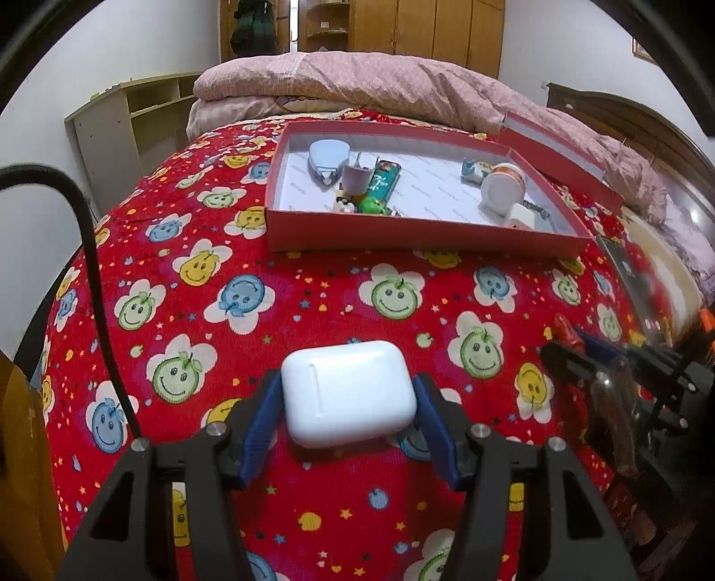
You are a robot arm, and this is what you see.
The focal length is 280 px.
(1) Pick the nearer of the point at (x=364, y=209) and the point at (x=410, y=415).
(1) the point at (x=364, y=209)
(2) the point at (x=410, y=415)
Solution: 2
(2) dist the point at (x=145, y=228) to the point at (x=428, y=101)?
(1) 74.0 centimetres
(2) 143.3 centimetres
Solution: 1
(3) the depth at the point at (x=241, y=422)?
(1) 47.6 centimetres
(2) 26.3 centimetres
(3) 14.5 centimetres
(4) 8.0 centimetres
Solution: 4
